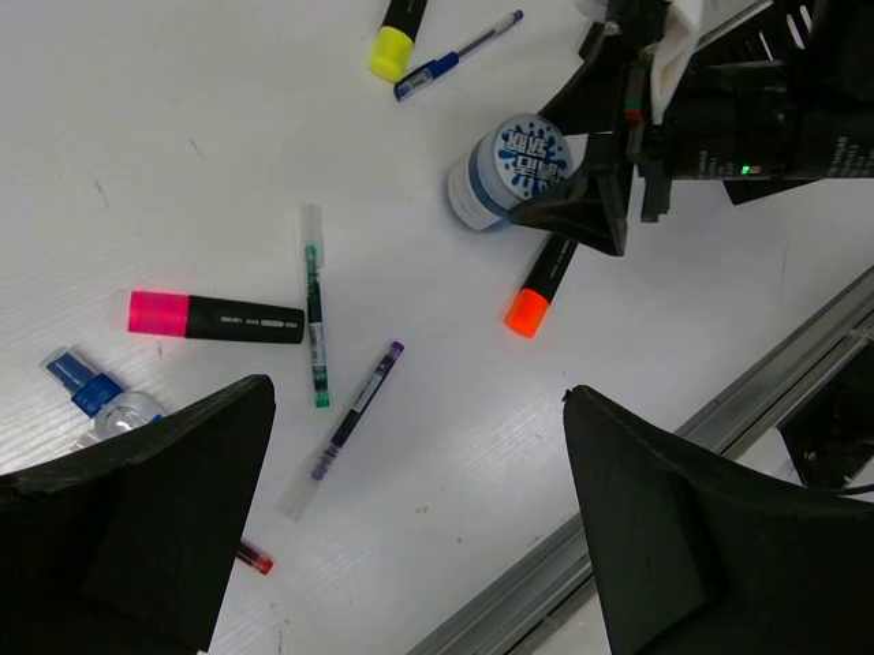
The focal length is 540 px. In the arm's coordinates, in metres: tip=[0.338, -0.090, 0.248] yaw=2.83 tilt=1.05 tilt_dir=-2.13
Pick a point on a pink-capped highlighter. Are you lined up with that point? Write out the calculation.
Pink-capped highlighter: pixel (168, 314)
Where the gripper would land if lowered straight down: (293, 393)
Error right in the picture ≈ -0.078 m
Error up in the picture ≈ 0.046 m
Picture right, in the arm's axes = (cos(yaw), sin(yaw)) = (cos(2.83), sin(2.83)) = (-0.952, 0.307)
Picture up, in the arm's axes = (-sin(yaw), cos(yaw)) = (-0.307, -0.952)
Move = error right · picture right + error up · picture up = -0.078 · (-0.952, 0.307) + 0.046 · (-0.307, -0.952) = (0.060, -0.068) m
New position = tip + move = (0.338, -0.090) + (0.060, -0.068) = (0.398, -0.158) m
Distance to move = √(0.060² + (-0.068)²) = 0.091 m
Lined up (within 0.02 m)? 0.091 ≥ 0.02, so no
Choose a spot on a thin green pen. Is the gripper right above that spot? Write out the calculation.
Thin green pen: pixel (310, 212)
Where the gripper would land if lowered straight down: (293, 393)
Error right in the picture ≈ 0.006 m
Error up in the picture ≈ 0.127 m
Picture right, in the arm's axes = (cos(yaw), sin(yaw)) = (cos(2.83), sin(2.83)) = (-0.952, 0.307)
Picture up, in the arm's axes = (-sin(yaw), cos(yaw)) = (-0.307, -0.952)
Move = error right · picture right + error up · picture up = 0.006 · (-0.952, 0.307) + 0.127 · (-0.307, -0.952) = (-0.045, -0.119) m
New position = tip + move = (0.338, -0.090) + (-0.045, -0.119) = (0.293, -0.209) m
Distance to move = √((-0.045)² + (-0.119)²) = 0.127 m
Lined up (within 0.02 m)? 0.127 ≥ 0.02, so no
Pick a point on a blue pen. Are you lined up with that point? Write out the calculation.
Blue pen: pixel (434, 68)
Where the gripper would land if lowered straight down: (293, 393)
Error right in the picture ≈ 0.095 m
Error up in the picture ≈ 0.252 m
Picture right, in the arm's axes = (cos(yaw), sin(yaw)) = (cos(2.83), sin(2.83)) = (-0.952, 0.307)
Picture up, in the arm's axes = (-sin(yaw), cos(yaw)) = (-0.307, -0.952)
Move = error right · picture right + error up · picture up = 0.095 · (-0.952, 0.307) + 0.252 · (-0.307, -0.952) = (-0.168, -0.211) m
New position = tip + move = (0.338, -0.090) + (-0.168, -0.211) = (0.170, -0.301) m
Distance to move = √((-0.168)² + (-0.211)²) = 0.270 m
Lined up (within 0.02 m)? 0.270 ≥ 0.02, so no
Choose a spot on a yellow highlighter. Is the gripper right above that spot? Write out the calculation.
Yellow highlighter: pixel (399, 30)
Where the gripper would land if lowered straight down: (293, 393)
Error right in the picture ≈ 0.063 m
Error up in the picture ≈ 0.269 m
Picture right, in the arm's axes = (cos(yaw), sin(yaw)) = (cos(2.83), sin(2.83)) = (-0.952, 0.307)
Picture up, in the arm's axes = (-sin(yaw), cos(yaw)) = (-0.307, -0.952)
Move = error right · picture right + error up · picture up = 0.063 · (-0.952, 0.307) + 0.269 · (-0.307, -0.952) = (-0.143, -0.237) m
New position = tip + move = (0.338, -0.090) + (-0.143, -0.237) = (0.195, -0.327) m
Distance to move = √((-0.143)² + (-0.237)²) = 0.277 m
Lined up (within 0.02 m)? 0.277 ≥ 0.02, so no
